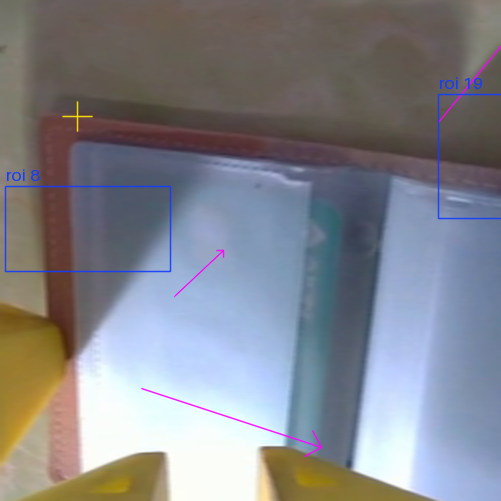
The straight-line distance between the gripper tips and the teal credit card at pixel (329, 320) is four centimetres.
